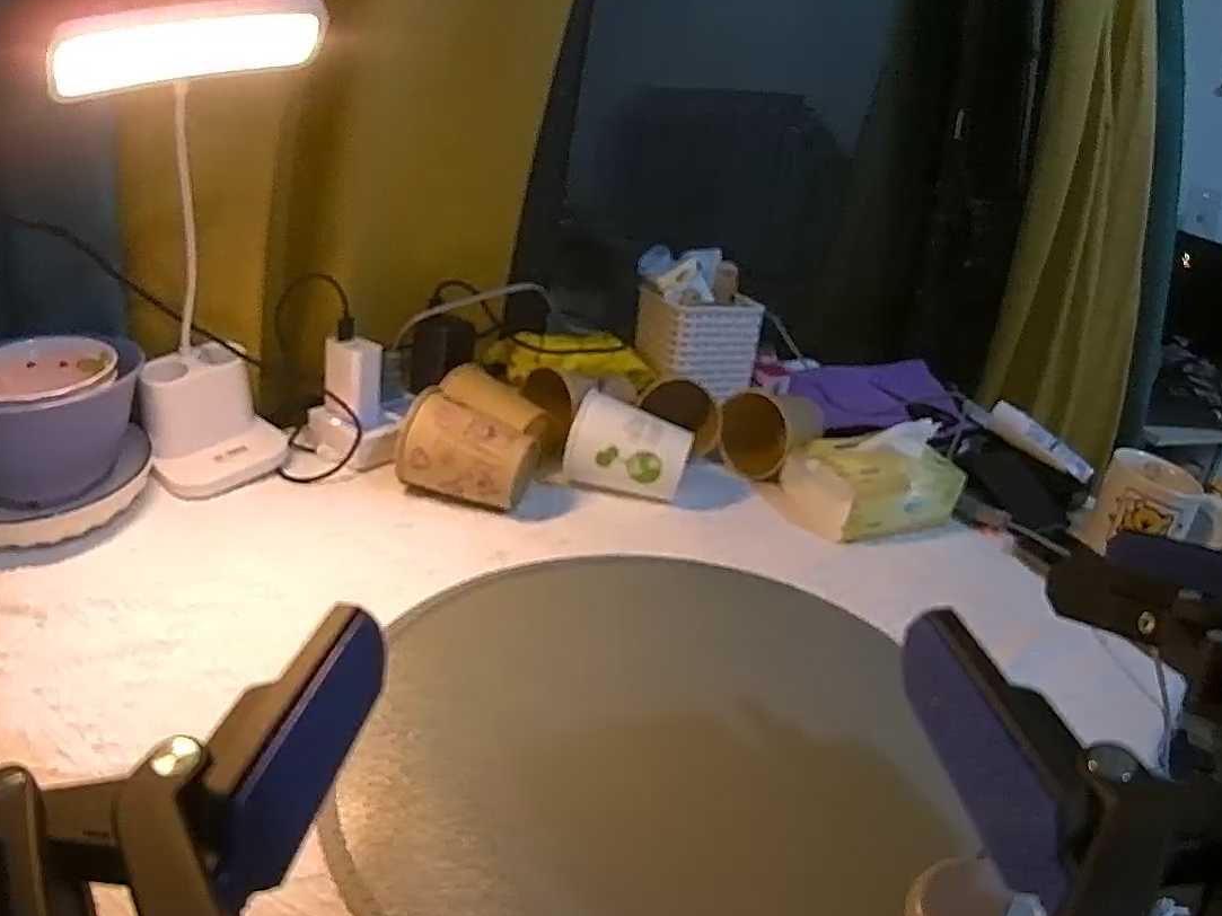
> In this frame rotated by 180 degrees, is the white paper cup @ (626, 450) to the right or left of the lamp?
left
> Numbering the items starting from the image's right edge, which gets number 1, the white paper cup or the lamp?
the white paper cup
